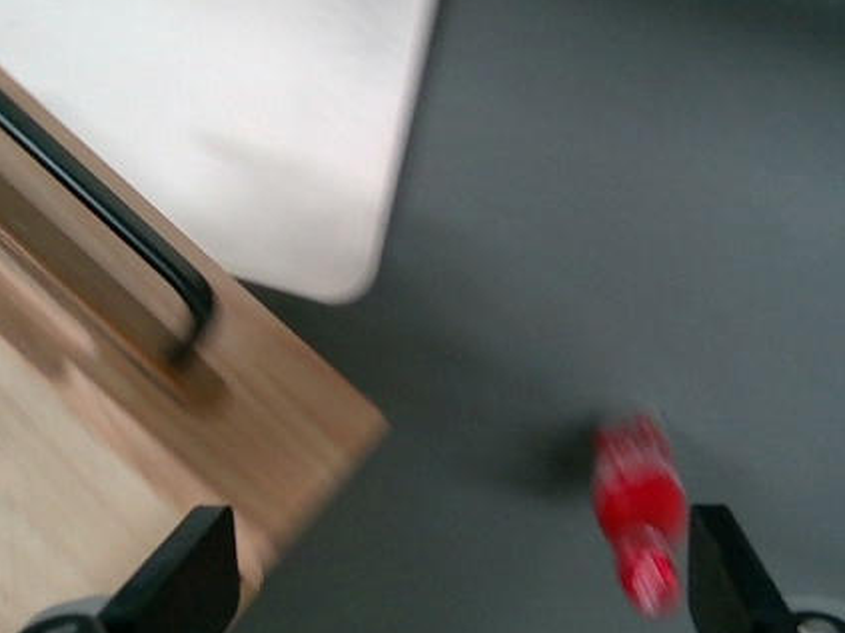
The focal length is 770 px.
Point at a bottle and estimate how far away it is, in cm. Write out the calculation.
Pixel: (638, 512)
Endpoints: (601, 532), (686, 503)
Span in pixels = √((686 − 601)² + (532 − 503)²) = 90 px
Actual span ≈ 5.0 cm
Distance from the camera = focal length × actual span ÷ span in pixels = 770 × 5.0 ÷ 90 = 42.8 cm
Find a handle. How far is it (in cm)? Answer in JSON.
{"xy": [70, 174], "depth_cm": 28.7}
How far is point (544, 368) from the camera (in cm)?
55.5
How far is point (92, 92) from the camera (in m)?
0.562
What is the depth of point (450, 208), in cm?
54.6
